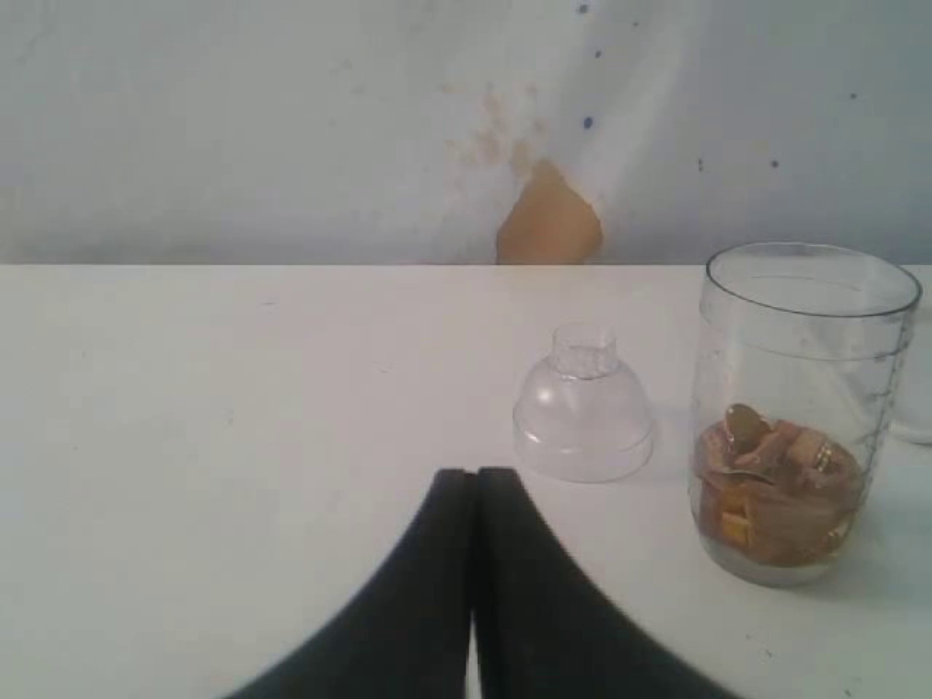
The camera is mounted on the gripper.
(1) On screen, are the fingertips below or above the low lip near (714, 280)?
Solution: Below.
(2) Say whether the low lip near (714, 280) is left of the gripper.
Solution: no
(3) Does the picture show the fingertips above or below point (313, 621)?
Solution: Above.
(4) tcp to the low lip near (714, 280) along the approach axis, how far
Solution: 18.1 cm.
